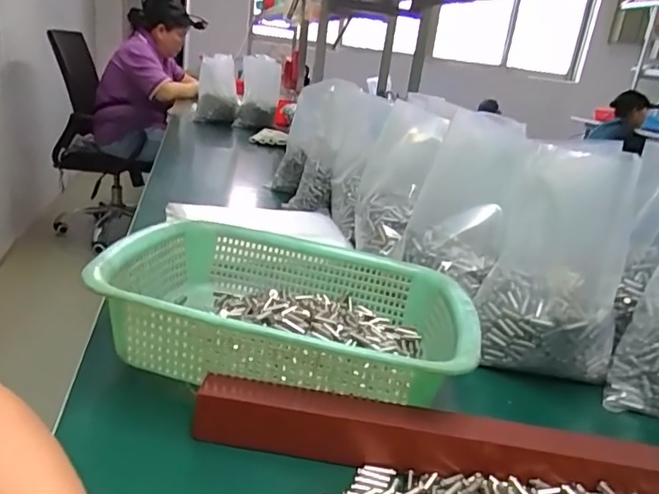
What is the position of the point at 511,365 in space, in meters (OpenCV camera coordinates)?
(0.174, 0.113, 0.507)

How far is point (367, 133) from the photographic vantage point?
0.85m

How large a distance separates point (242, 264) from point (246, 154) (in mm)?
1152

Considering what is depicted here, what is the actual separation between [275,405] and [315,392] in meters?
0.03

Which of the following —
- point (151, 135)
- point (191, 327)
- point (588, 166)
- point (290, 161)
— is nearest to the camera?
point (191, 327)

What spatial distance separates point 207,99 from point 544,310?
5.015 feet

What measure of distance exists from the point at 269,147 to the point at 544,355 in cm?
115.6

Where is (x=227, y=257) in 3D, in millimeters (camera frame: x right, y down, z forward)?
(-110, 11, 572)

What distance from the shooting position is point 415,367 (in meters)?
0.35

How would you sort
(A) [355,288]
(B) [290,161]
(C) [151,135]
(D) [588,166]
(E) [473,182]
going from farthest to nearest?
(C) [151,135]
(B) [290,161]
(E) [473,182]
(A) [355,288]
(D) [588,166]

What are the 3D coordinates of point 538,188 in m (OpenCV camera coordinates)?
(0.206, -0.058, 0.524)

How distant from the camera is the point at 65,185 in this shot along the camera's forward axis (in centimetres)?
256.1

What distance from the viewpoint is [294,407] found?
35.1 centimetres

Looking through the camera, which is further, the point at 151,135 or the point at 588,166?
the point at 151,135

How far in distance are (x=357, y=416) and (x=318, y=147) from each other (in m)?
0.67

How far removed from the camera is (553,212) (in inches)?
20.55

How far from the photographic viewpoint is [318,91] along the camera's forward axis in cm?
96.6

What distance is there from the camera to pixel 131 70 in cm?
228.9

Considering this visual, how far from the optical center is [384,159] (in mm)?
799

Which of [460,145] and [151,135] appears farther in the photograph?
[151,135]

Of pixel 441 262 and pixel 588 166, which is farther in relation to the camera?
pixel 441 262

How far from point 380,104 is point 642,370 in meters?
0.50

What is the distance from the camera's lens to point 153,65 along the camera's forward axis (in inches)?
87.88
